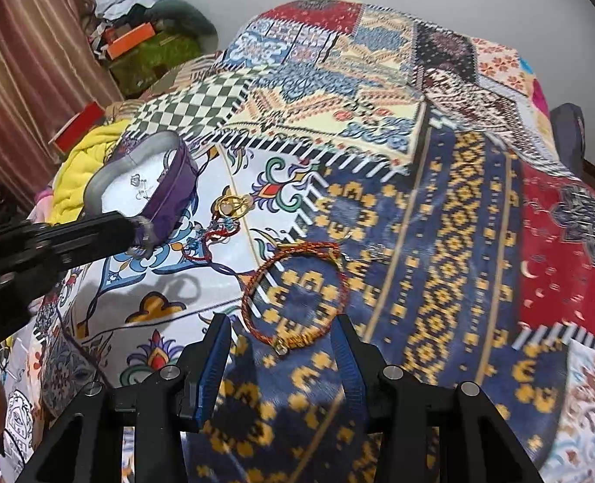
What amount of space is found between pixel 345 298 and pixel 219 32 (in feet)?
5.963

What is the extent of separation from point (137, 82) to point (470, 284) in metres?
1.827

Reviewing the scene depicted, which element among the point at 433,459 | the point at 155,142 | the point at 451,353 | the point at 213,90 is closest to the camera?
the point at 433,459

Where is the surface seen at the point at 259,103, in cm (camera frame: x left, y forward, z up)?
(3.5, 23.3, 13.5)

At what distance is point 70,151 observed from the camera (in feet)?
2.622

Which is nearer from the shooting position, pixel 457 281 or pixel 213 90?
pixel 457 281

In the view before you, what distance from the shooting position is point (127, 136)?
10.14 inches

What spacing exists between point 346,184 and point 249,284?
0.092 metres

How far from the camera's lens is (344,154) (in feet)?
0.589

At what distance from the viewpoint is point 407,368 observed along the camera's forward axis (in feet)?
0.396

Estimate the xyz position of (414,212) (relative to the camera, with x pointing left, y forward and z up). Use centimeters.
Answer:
(-7.7, 16.4, 2.0)

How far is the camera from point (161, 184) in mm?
164

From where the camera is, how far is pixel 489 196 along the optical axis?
15.1cm

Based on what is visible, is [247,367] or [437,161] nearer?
[247,367]

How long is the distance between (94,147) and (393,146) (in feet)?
1.756

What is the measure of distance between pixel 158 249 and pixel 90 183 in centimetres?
10.4

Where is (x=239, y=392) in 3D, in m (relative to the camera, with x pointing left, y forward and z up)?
(0.028, 0.117, -0.076)

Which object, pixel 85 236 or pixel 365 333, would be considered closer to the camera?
pixel 85 236

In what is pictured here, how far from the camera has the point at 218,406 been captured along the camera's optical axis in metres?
0.113

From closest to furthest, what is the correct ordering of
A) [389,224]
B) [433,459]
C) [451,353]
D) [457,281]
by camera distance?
[433,459] < [451,353] < [457,281] < [389,224]

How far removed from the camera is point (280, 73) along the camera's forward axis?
0.840ft

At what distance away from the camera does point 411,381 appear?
6.9 cm

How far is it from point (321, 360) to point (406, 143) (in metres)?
0.151
